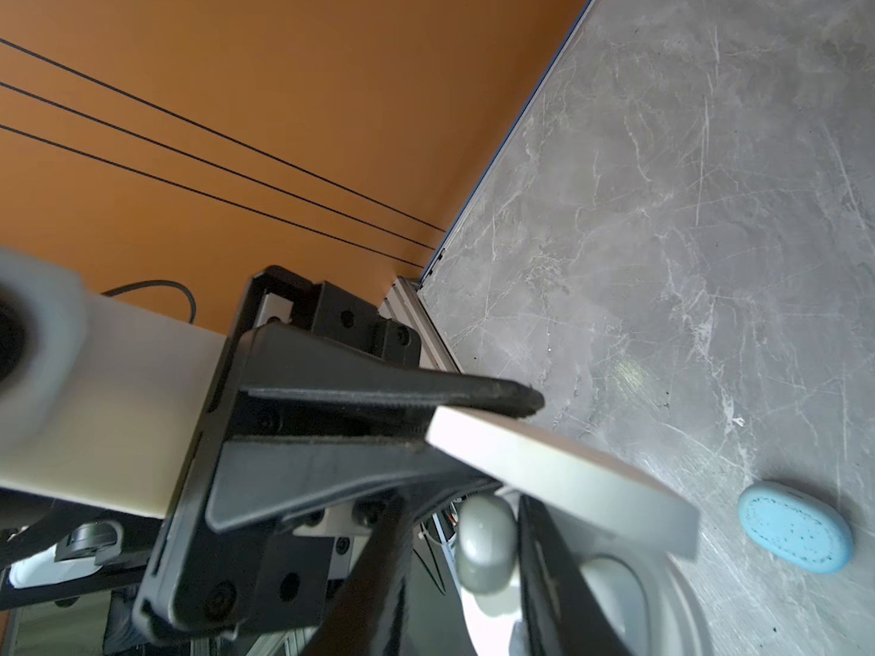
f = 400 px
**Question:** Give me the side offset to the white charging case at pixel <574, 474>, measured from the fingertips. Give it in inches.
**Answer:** 0.7 inches right

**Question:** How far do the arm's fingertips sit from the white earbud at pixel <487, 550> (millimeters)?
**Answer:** approx. 9 millimeters

